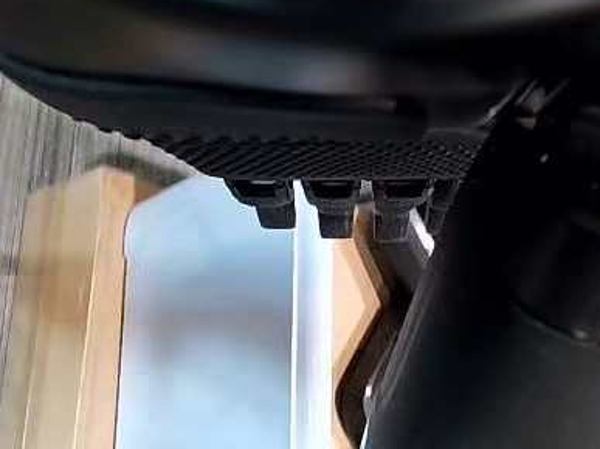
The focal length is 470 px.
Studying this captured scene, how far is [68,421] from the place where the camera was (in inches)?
19.32

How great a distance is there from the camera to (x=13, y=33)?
61 mm

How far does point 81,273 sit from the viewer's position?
523 millimetres

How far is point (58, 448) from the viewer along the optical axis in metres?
0.49

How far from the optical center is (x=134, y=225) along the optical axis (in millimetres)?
525

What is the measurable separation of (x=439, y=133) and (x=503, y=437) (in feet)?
0.14

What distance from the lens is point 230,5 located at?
5.3 centimetres

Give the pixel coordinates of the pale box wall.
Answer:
[208,389]

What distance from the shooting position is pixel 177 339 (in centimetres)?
45.3

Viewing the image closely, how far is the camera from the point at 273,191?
15.7 cm

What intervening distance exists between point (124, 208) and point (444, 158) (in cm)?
49.7

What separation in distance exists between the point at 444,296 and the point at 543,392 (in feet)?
0.05

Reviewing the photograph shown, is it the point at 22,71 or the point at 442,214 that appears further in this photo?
the point at 442,214

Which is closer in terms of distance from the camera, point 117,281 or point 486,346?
point 486,346

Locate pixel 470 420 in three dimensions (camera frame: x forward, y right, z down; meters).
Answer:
(0.056, 0.022, 0.025)

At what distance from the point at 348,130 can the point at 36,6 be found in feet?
0.12

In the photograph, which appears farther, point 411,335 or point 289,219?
point 289,219

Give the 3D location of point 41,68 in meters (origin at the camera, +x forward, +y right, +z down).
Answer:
(0.064, -0.031, -0.018)
